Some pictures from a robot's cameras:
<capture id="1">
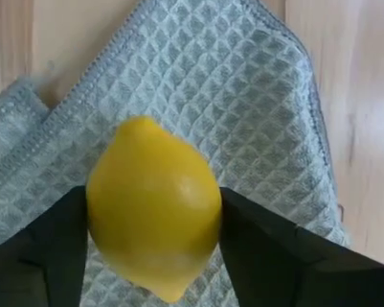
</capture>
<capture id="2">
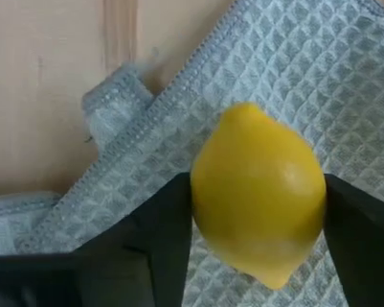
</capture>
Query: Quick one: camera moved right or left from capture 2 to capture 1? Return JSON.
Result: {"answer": "right"}
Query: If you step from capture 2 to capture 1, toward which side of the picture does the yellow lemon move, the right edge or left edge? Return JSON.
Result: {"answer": "left edge"}
